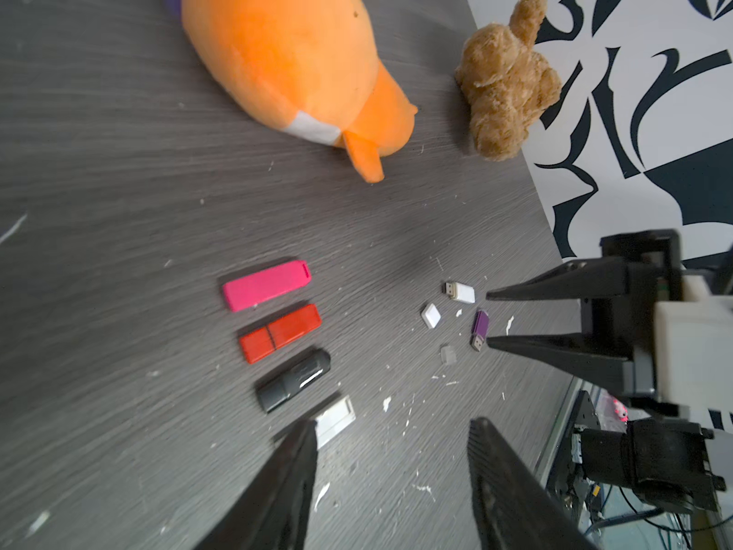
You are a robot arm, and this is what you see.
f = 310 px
I'd like the distance from the camera to the surface at (158,501). Tell me briefly. 16 cm from the camera.
Range to the surface at (160,61)? Tell me briefly. Its depth is about 21 cm.
What's the distance from my viewpoint to the surface at (44,128)? Tell me briefly. That's 17 cm.
Which is the more faraway one, the surface at (335,246) or the surface at (298,521)? Tell me briefly. The surface at (335,246) is further away.
